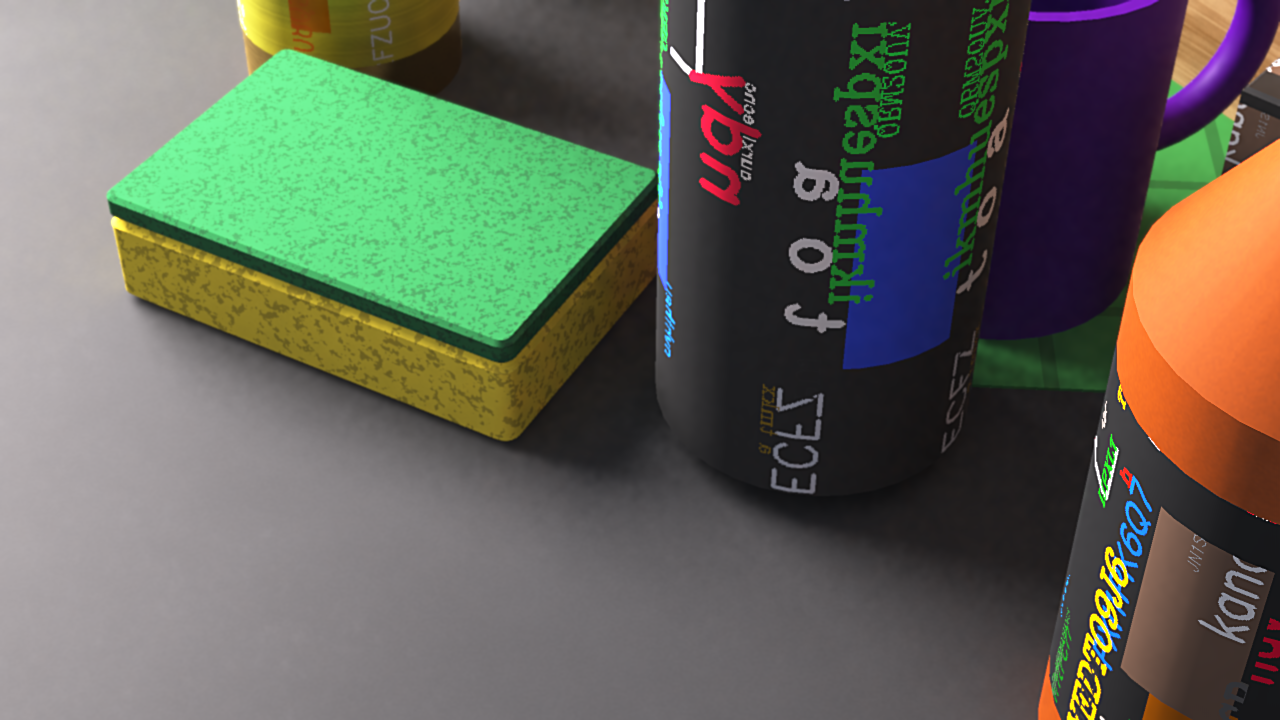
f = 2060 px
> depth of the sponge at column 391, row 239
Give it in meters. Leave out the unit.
0.418
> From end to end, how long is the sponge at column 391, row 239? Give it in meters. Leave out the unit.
0.104
